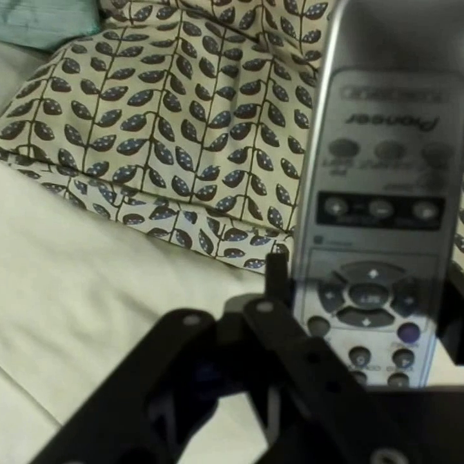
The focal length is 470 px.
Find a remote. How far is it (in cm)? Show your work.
Pixel: (388, 137)
Opposite edges: (302, 179), (458, 198)
Size in the image = √((458 − 302)² + (198 − 179)²) = 157 px
Physical size ≈ 4.4 cm
Depth = focal length × physical size ÷ size in the image = 470 × 4.4 ÷ 157 = 13.2 cm
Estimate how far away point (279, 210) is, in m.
0.383
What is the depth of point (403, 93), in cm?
12.3
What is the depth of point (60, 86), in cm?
36.0
